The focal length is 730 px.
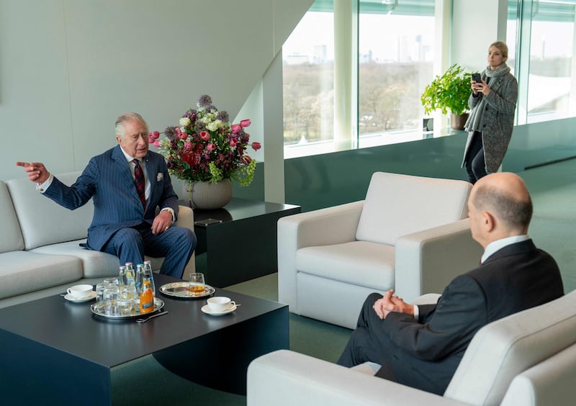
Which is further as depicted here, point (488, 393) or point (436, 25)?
point (436, 25)

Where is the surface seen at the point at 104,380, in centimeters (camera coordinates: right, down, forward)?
(-66, 64, 262)

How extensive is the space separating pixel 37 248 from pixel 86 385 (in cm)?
203

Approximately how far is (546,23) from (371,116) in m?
4.63

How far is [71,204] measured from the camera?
4352 mm

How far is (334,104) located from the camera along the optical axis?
26.5ft

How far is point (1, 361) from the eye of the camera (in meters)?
3.12

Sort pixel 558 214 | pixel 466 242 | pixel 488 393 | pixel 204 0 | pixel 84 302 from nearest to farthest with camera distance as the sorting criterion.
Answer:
pixel 488 393
pixel 84 302
pixel 466 242
pixel 204 0
pixel 558 214

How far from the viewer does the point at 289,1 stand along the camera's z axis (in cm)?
659

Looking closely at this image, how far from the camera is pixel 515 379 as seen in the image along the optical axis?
6.12 feet

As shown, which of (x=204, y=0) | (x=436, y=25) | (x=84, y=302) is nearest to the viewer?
(x=84, y=302)

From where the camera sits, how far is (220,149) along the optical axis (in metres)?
5.20

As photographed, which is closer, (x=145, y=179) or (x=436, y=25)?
(x=145, y=179)

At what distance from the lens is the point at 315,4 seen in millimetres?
7531

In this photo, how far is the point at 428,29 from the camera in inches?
366

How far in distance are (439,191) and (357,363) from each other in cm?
184

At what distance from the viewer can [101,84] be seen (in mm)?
5309

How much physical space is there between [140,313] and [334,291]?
1.38 metres

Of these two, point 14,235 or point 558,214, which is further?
point 558,214

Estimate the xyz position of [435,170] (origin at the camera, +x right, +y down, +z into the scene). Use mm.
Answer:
(1785, -387, 8758)

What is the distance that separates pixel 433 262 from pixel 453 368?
1.60 m

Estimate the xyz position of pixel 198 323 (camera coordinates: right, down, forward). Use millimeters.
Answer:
(-378, 509, 3064)

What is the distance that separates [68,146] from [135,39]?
0.97m
